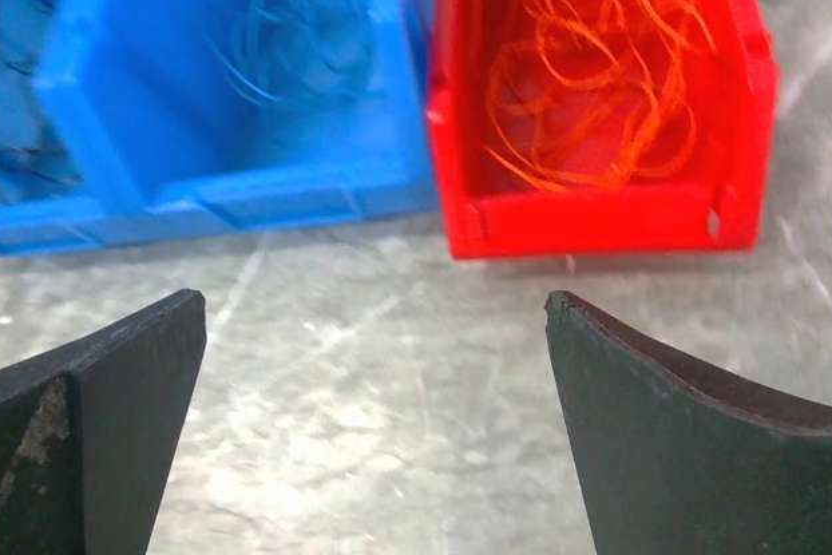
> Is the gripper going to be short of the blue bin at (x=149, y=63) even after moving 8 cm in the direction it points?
yes
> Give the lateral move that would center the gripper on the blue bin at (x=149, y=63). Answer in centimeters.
11.7 cm left
